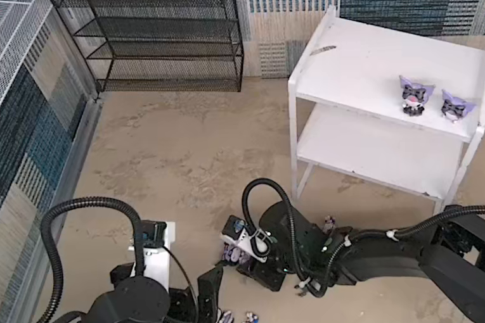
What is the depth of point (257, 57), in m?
1.224
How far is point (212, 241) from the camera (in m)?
0.957
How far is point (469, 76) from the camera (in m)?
0.765
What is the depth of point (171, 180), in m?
1.053
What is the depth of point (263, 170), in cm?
106.5
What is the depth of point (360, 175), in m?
0.859
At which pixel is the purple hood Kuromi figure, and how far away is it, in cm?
(452, 108), 68.0 cm
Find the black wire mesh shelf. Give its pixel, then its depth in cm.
(146, 27), 114.0 cm
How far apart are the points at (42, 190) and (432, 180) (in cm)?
81.9
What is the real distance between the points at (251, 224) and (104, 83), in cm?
56.6
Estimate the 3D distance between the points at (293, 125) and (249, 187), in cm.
12.6
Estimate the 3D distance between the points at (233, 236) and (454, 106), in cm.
41.8
